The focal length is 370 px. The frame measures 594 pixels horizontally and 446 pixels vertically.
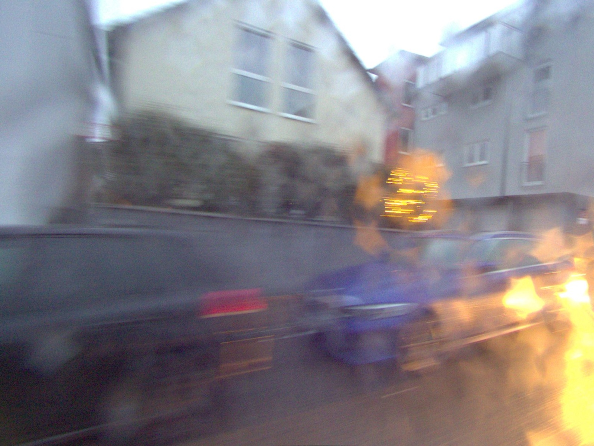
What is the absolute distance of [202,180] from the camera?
5991 mm

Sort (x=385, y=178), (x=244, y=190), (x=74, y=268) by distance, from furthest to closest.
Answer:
(x=385, y=178) > (x=244, y=190) > (x=74, y=268)

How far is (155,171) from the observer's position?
5.63 m

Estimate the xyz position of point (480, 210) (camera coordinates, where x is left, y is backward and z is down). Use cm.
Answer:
(-1009, -1947, -66)

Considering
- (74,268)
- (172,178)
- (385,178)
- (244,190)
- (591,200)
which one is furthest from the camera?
(591,200)

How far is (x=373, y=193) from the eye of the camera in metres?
7.74

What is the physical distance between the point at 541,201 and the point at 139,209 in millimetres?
17465

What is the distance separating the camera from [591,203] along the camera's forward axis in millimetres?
15042

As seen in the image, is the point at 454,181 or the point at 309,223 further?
the point at 454,181

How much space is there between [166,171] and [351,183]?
139 inches

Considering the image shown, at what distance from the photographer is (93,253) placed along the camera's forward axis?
96.5 inches

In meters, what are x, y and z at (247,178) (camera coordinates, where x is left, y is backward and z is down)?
(0.89, -6.69, -0.78)

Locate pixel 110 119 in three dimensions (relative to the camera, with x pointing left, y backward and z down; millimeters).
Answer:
(2852, -5812, -1523)

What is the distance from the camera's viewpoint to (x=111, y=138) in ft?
18.7

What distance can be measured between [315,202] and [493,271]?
3.65 meters

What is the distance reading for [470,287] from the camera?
4087mm

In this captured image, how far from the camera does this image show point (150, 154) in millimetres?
5648

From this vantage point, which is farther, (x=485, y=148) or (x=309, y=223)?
(x=485, y=148)

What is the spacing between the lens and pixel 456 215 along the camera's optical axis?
68.6 feet

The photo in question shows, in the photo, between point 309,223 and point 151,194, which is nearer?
point 151,194

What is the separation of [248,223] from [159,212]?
143 cm

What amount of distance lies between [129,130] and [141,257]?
350 centimetres

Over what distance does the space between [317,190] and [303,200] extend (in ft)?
1.11
